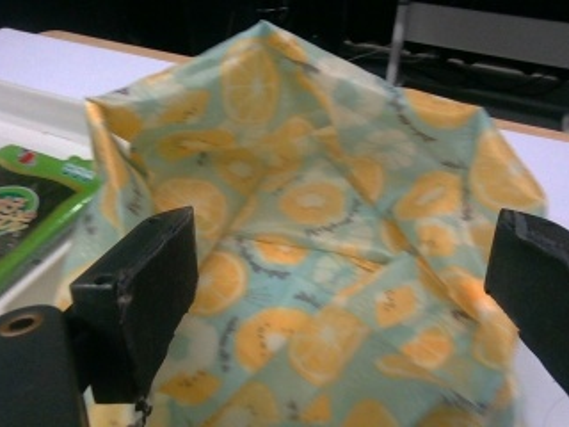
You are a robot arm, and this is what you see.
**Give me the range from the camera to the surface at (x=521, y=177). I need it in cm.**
It's roughly 20 cm from the lens.

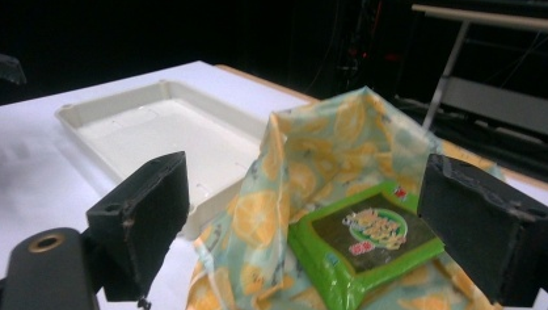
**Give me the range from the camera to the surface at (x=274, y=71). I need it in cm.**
It's roughly 185 cm from the lens.

